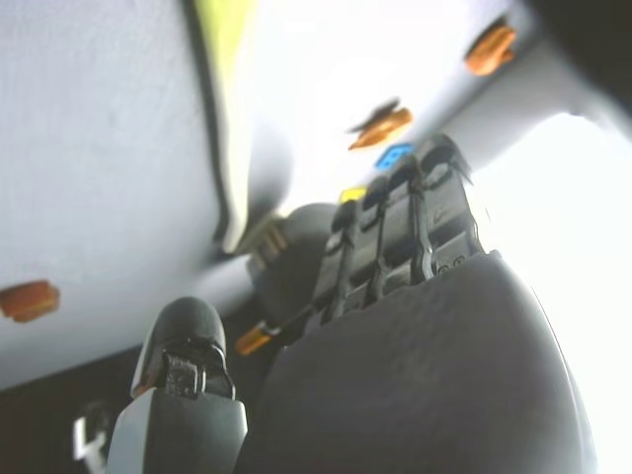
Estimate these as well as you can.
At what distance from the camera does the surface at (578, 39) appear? 0.357m.
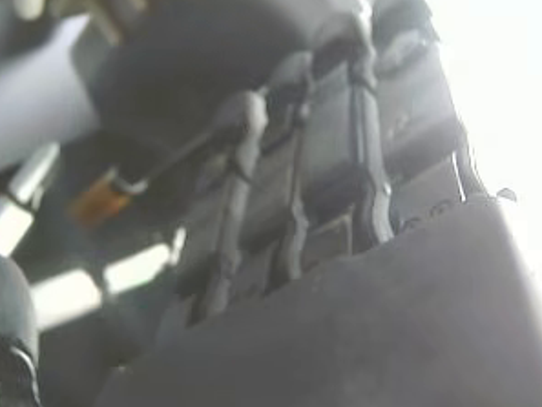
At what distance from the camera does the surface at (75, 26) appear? 0.463m.
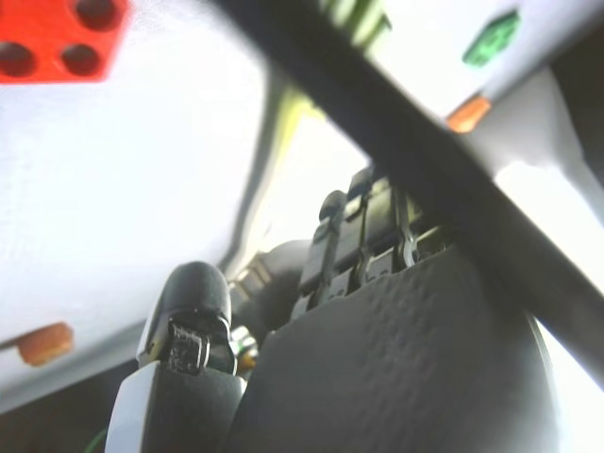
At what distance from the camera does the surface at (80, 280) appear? 0.256m.
